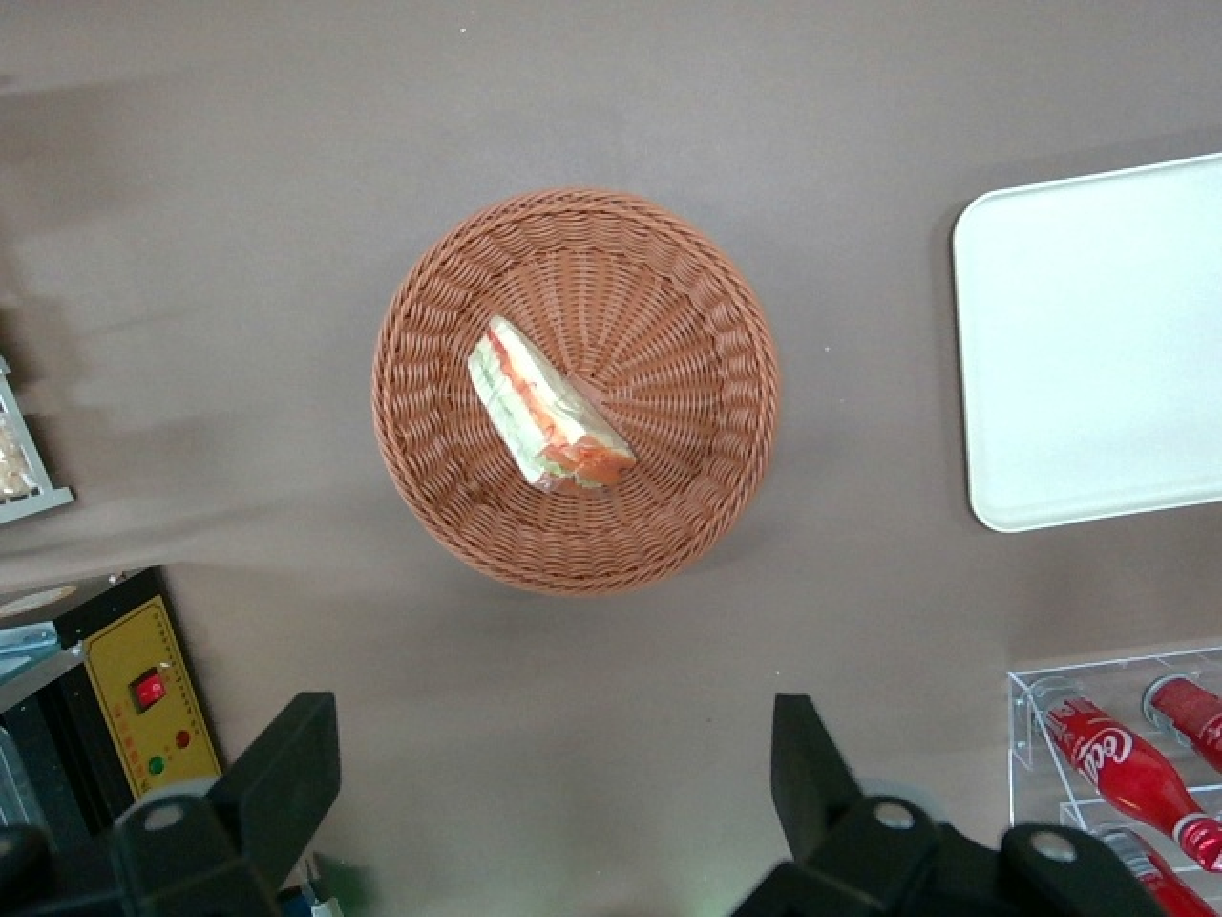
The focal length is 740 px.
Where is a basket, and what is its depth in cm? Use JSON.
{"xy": [430, 383], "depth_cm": 56.3}
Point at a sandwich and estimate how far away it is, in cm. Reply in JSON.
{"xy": [547, 405], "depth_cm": 48.3}
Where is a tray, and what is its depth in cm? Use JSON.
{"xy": [1100, 342], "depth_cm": 56.7}
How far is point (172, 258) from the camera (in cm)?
56.9
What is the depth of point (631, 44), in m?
0.534
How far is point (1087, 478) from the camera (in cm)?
58.9
